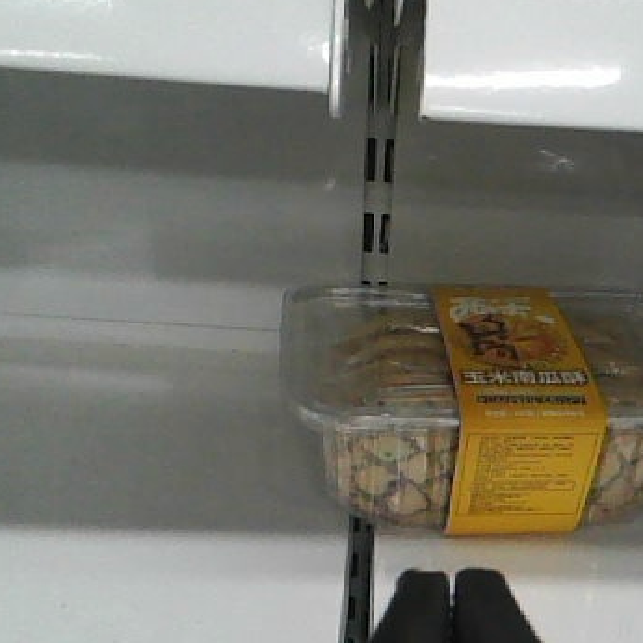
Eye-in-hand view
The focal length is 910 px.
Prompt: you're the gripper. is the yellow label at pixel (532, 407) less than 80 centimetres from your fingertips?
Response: Yep

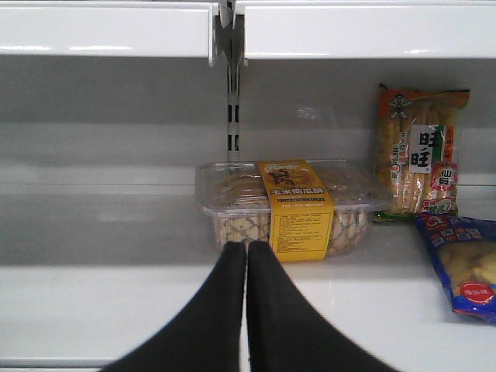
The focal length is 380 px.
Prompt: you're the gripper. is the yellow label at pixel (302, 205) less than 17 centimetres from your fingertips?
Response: Nope

